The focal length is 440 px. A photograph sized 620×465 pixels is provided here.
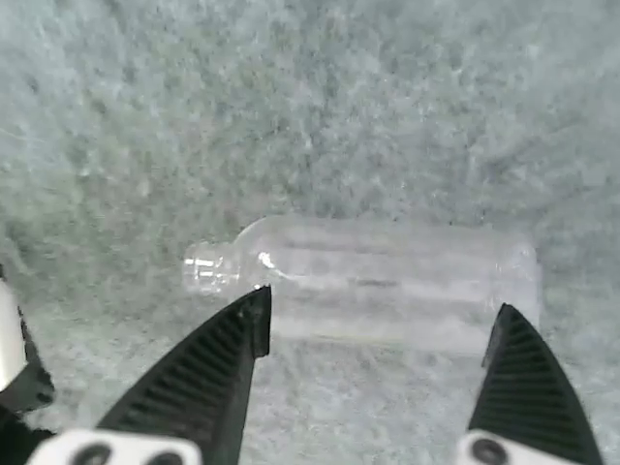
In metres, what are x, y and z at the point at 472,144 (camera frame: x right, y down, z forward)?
(0.054, -0.031, 0.154)

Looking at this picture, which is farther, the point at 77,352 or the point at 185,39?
the point at 77,352

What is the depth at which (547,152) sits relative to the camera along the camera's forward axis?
0.501ft

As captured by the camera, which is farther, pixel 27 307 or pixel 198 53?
pixel 27 307

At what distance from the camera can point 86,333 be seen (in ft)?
0.699

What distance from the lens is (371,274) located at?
0.578ft

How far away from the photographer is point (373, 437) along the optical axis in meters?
0.223

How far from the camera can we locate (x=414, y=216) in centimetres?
16.8

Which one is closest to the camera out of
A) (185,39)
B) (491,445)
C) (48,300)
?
(491,445)

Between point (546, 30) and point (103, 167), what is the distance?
16.5 cm

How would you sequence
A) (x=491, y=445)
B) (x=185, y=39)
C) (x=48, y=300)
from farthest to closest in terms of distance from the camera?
(x=48, y=300) > (x=185, y=39) > (x=491, y=445)

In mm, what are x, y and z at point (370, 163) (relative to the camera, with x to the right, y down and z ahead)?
(19, -26, 161)

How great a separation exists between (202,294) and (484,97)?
138mm

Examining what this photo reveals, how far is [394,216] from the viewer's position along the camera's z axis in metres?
0.169

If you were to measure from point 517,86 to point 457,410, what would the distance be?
5.79 inches

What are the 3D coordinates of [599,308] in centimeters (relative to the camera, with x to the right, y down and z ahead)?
(11.4, 3.0, 17.7)

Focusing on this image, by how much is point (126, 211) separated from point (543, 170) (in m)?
0.162

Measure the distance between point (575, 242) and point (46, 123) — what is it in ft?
0.679

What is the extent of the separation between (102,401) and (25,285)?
7.5 centimetres

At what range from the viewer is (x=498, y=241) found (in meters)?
0.168

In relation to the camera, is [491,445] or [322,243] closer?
[491,445]

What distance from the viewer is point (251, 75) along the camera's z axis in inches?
5.98

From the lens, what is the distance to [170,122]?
0.162 m
